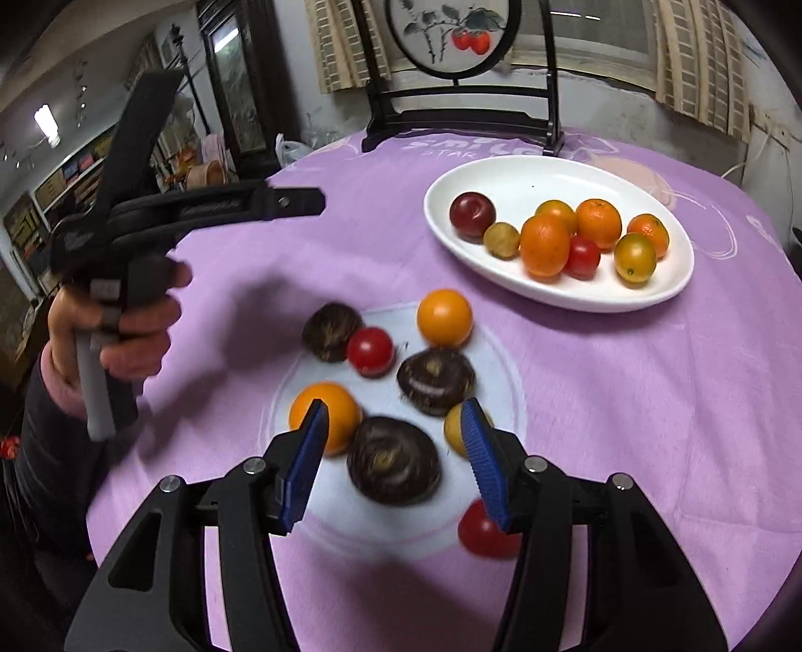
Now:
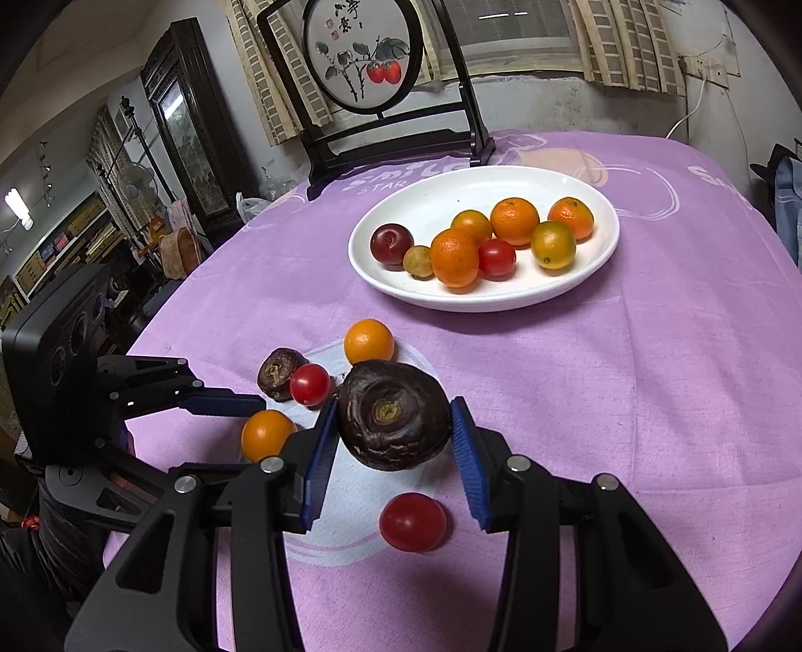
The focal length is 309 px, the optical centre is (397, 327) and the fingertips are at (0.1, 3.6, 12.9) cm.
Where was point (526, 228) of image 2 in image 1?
[609, 234]
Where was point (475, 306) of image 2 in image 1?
[559, 300]
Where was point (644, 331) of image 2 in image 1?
[704, 366]
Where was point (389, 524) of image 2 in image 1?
[471, 527]
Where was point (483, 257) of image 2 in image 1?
[572, 252]
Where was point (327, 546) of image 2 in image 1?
[373, 541]
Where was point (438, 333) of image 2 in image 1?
[516, 320]
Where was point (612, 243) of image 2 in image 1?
[689, 272]
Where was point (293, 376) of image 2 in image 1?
[352, 338]
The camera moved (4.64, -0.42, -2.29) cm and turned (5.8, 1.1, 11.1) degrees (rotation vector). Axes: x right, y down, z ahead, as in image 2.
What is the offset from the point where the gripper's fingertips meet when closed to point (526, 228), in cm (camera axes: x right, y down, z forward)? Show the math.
In image 1: (609, 234)
Lens distortion: too large to triangulate
Estimated depth ~ 23.3 cm
Right of the camera ~ 10.8 cm
Down from the camera ~ -8.2 cm
Offset = (right, down, depth) - fingertips = (10.8, -8.2, 23.3) - (0.1, 3.6, 12.9) = (10.7, -11.8, 10.4) cm
If I closed now, would that point be between the fingertips? no
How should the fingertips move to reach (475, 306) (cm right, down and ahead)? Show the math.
In image 1: (559, 300)
Lens distortion: too large to triangulate
Estimated depth ~ 18.8 cm
Right of the camera ~ 4.9 cm
Down from the camera ~ -1.3 cm
Offset = (right, down, depth) - fingertips = (4.9, -1.3, 18.8) - (0.1, 3.6, 12.9) = (4.8, -4.9, 5.9) cm
If I closed now, would that point be between the fingertips? no
